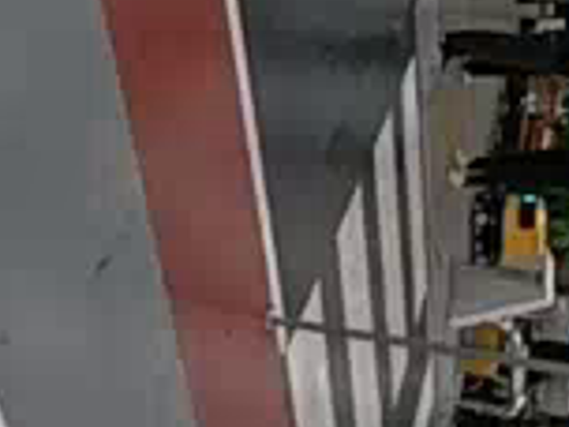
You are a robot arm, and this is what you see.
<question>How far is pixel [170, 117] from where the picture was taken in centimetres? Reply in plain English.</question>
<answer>The z-distance from the camera to pixel [170, 117] is 256 centimetres.</answer>
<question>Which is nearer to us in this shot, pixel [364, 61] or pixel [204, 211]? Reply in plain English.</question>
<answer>Of pixel [204, 211] and pixel [364, 61], the one nearer the lens is pixel [204, 211].</answer>
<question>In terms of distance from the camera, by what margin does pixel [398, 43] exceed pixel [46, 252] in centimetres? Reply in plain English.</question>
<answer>The range offset of pixel [398, 43] beyond pixel [46, 252] is 404 centimetres.</answer>
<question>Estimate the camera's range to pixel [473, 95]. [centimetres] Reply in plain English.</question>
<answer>From the viewpoint of this photo, pixel [473, 95] is 894 centimetres away.</answer>
